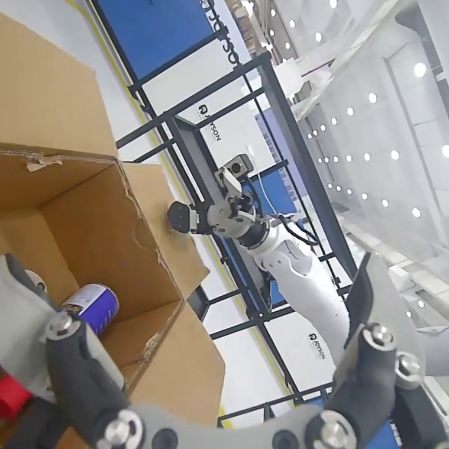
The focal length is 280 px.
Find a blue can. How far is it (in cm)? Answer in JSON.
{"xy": [94, 302], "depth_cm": 38.1}
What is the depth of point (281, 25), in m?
4.854
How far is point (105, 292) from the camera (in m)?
0.405
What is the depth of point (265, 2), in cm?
469.9
